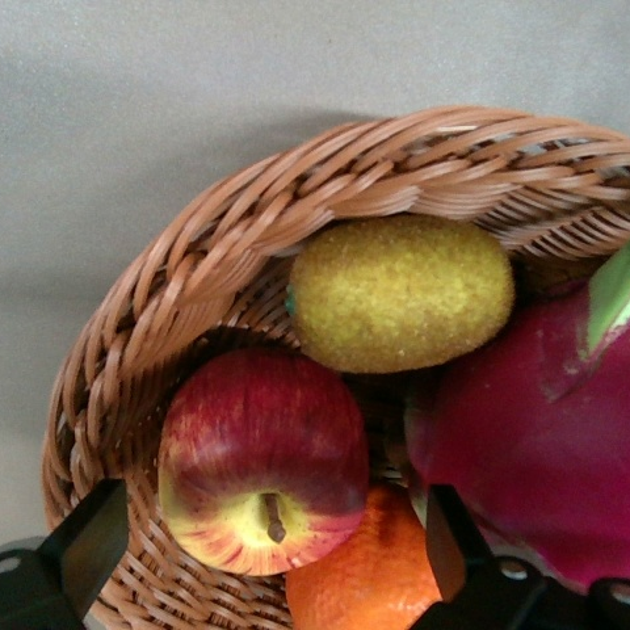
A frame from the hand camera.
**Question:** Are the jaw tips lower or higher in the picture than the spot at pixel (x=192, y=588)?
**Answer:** higher

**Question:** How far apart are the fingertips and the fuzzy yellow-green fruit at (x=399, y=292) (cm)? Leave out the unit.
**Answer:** 8.4

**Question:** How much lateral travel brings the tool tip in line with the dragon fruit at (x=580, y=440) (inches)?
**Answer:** right 3.0

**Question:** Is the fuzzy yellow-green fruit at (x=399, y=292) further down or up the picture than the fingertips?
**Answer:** up

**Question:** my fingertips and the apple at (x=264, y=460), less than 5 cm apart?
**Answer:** yes

